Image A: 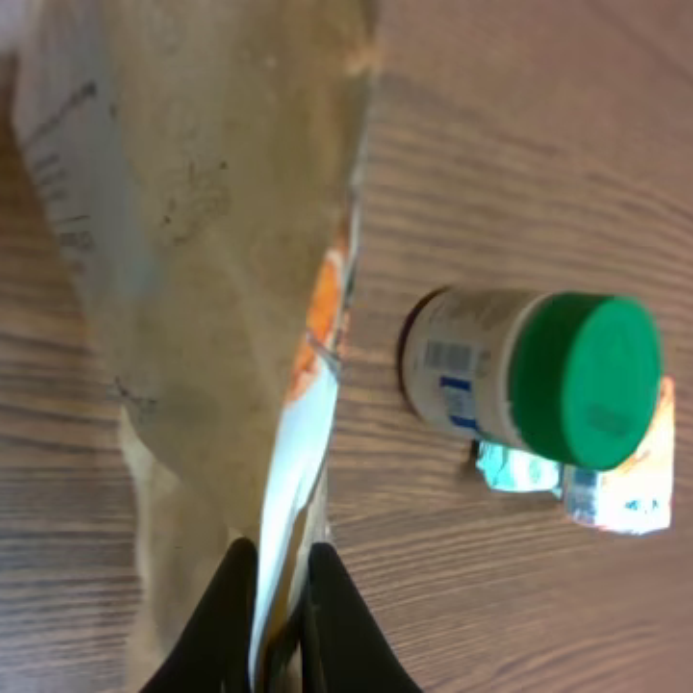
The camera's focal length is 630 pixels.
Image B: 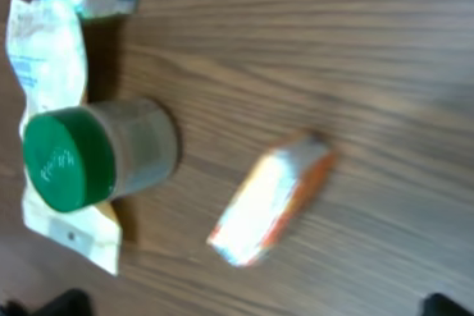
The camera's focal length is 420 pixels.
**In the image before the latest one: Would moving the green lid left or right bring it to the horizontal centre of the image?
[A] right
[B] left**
B

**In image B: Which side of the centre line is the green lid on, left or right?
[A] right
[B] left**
B

